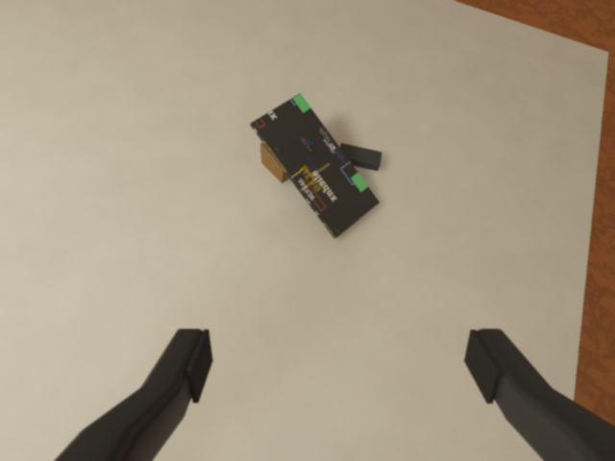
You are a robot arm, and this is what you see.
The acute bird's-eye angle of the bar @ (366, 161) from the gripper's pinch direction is 12 degrees.
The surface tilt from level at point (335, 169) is 21 degrees.
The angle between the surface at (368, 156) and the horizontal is 0 degrees.
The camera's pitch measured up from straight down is 26 degrees.
